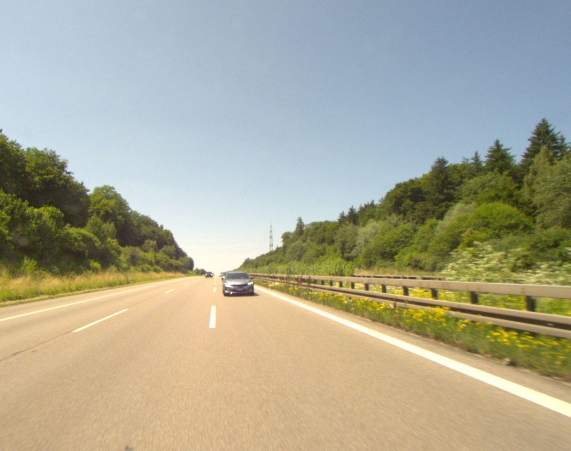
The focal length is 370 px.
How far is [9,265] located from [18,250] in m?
8.43

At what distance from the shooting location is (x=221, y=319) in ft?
39.6

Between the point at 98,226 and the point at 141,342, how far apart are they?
2205 inches

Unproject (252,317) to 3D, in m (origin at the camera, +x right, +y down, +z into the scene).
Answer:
(-1.23, 3.19, 12.53)

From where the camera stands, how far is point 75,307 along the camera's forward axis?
1631cm

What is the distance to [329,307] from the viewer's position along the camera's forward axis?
576 inches

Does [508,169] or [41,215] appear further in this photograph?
[508,169]

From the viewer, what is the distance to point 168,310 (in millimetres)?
14762

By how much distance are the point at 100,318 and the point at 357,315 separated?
8.99 metres

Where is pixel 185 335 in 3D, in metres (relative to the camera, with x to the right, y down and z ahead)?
(-2.63, 2.83, 8.94)

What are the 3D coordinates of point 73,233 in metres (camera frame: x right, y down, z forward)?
(-28.45, 0.82, 44.78)

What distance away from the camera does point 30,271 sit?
90.9 feet

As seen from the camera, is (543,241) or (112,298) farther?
(543,241)

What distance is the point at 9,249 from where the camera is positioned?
27583 mm

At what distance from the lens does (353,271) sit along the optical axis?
20847 millimetres

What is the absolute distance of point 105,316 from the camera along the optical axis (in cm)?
1278

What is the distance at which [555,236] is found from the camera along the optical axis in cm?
4270

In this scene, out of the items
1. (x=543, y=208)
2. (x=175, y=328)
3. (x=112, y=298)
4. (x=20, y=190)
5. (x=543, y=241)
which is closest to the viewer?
(x=175, y=328)

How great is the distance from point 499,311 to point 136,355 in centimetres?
757

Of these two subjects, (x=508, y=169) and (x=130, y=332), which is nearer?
(x=130, y=332)

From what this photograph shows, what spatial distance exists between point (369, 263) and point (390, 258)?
4.21 metres

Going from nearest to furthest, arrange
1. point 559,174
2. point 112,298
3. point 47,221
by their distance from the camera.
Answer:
1. point 112,298
2. point 47,221
3. point 559,174

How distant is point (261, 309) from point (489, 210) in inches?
2010
